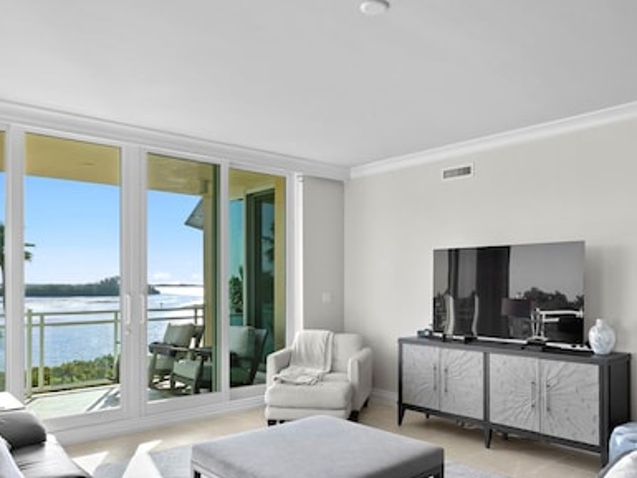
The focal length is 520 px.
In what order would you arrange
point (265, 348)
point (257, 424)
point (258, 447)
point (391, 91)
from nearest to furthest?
point (258, 447)
point (391, 91)
point (257, 424)
point (265, 348)

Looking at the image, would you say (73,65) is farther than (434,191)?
No

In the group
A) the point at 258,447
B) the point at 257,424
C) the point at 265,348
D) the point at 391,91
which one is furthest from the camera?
the point at 265,348

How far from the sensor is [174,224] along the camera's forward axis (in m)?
5.03

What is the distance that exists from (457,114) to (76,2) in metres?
2.69

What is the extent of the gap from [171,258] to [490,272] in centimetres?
290

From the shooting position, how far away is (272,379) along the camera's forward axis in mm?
4817

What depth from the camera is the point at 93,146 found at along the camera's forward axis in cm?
466

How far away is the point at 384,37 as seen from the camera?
2.86 meters

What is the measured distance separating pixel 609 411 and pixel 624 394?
11.2 inches

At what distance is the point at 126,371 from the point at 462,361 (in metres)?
2.91

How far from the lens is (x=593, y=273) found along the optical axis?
159 inches

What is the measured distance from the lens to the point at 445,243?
5.09 m

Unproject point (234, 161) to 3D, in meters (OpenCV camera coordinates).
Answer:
(-0.83, -0.76, 5.38)

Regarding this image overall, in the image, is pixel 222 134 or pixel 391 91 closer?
pixel 391 91

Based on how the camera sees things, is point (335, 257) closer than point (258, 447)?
No

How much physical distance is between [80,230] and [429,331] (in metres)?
3.20

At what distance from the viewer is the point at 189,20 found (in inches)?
107

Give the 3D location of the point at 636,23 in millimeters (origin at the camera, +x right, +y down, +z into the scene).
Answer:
(1595, -1070, 2631)

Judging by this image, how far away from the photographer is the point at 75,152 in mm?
4598

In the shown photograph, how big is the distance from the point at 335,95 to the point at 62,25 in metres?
1.70

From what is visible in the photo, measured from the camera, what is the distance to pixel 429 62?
316 centimetres

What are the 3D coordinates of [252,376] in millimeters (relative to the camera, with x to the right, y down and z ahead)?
(-684, 1449, 5446)
